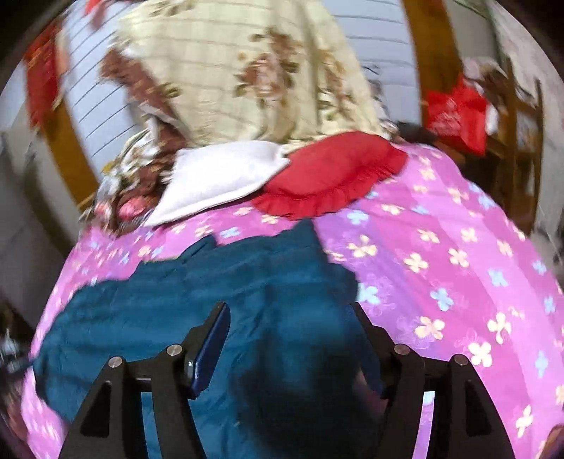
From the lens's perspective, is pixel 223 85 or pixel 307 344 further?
pixel 223 85

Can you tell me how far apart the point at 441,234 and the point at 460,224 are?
63 mm

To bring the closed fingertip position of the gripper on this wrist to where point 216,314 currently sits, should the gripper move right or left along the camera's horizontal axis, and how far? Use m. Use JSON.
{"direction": "left", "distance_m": 0.033}

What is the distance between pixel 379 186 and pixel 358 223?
5.64 inches

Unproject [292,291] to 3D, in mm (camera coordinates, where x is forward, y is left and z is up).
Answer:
(205, -8, -39)

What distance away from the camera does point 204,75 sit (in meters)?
0.574

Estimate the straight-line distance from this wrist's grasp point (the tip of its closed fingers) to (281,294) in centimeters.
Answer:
7.6

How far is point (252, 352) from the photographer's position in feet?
0.538

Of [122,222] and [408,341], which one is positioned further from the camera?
[122,222]

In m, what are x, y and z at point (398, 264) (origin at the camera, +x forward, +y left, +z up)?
(0.288, -0.168, -0.021)

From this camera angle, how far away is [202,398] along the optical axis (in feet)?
0.454

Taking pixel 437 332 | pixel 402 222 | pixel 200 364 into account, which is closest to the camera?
pixel 200 364

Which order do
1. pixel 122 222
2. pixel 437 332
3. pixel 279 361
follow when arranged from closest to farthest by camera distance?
1. pixel 279 361
2. pixel 437 332
3. pixel 122 222

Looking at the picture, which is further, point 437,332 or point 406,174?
point 406,174

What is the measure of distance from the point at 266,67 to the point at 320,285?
74.8 cm

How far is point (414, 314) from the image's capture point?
227 millimetres

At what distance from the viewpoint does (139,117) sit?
2.153 ft

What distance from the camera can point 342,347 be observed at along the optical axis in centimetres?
15.3

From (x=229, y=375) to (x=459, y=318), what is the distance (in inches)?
10.76

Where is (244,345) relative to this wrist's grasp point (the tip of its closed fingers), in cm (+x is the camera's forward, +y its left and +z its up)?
(4.1, 3.4, -4.3)

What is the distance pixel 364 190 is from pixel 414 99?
0.849 metres

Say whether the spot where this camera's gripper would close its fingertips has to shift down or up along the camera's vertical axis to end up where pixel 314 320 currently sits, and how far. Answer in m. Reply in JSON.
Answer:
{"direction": "down", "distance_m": 0.022}

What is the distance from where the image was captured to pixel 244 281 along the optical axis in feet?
0.744

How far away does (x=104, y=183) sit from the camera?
69.8 centimetres

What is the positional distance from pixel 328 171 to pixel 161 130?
0.685 meters

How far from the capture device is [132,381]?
56 mm

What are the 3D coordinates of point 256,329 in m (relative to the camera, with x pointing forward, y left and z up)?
(0.179, 0.023, -0.068)
